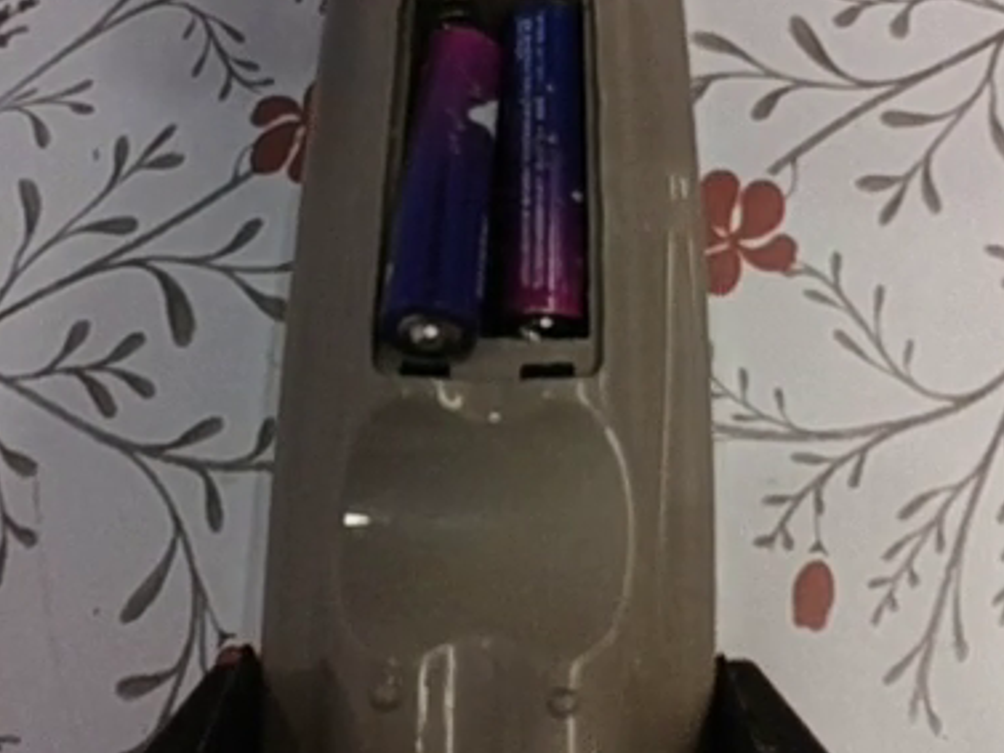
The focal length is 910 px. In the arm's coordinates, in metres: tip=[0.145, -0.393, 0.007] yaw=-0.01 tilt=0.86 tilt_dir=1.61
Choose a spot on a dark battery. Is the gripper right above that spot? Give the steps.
Dark battery: pixel (438, 248)
Going straight down, the gripper lands at: (482, 707)
Error right in the image ~ -0.002 m
Error up in the image ~ 0.047 m
Image right, in the arm's axes = (cos(yaw), sin(yaw)) = (cos(-0.01), sin(-0.01)) = (1.000, -0.010)
Image up, in the arm's axes = (-sin(yaw), cos(yaw)) = (0.010, 1.000)
Move = error right * image right + error up * image up = -0.002 * (1.000, -0.010) + 0.047 * (0.010, 1.000) = (-0.002, 0.047) m
Goal = tip + move = (0.145, -0.393) + (-0.002, 0.047) = (0.143, -0.346) m
Distance to move = sqrt((-0.002)**2 + 0.047**2) = 0.047 m
Lined up (within 0.02 m)? 0.047 >= 0.02, so no
